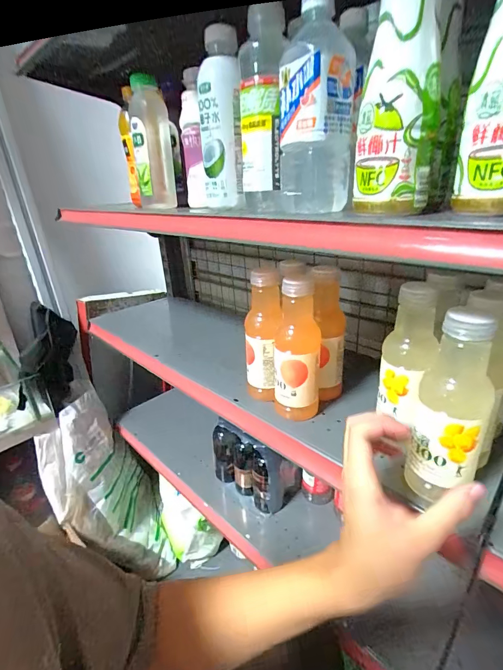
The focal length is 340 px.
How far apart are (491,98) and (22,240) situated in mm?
1052

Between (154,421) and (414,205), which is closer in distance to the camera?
(414,205)

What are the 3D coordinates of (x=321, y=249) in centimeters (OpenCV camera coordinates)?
(6.3, -7.8, 30.9)

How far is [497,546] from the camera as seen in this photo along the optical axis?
0.308 metres

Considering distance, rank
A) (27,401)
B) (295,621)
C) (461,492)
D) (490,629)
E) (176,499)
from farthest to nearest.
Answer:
1. (176,499)
2. (27,401)
3. (490,629)
4. (295,621)
5. (461,492)

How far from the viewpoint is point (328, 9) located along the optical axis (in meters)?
0.327

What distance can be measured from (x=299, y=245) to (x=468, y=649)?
0.621 meters

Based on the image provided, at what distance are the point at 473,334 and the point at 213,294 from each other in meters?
0.851

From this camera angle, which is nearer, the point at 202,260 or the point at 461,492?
the point at 461,492

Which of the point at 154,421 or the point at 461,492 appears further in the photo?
the point at 154,421

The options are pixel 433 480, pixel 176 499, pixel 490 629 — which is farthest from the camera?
pixel 176 499

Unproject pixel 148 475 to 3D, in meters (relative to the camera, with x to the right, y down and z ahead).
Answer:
(-0.374, 0.510, 1.222)

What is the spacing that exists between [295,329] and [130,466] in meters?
0.897

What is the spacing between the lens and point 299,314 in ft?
1.426

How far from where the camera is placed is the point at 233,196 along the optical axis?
0.478 m

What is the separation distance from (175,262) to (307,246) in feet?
2.572

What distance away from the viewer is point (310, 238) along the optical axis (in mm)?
322

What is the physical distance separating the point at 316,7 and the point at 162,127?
0.362 m

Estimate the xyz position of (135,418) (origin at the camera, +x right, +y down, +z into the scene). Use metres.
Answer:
(-0.352, 0.253, 1.021)

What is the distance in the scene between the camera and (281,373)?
46.1 cm

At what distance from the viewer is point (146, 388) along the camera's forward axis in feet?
3.842

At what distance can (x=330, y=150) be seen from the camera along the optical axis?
13.87 inches

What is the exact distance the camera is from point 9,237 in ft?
2.906
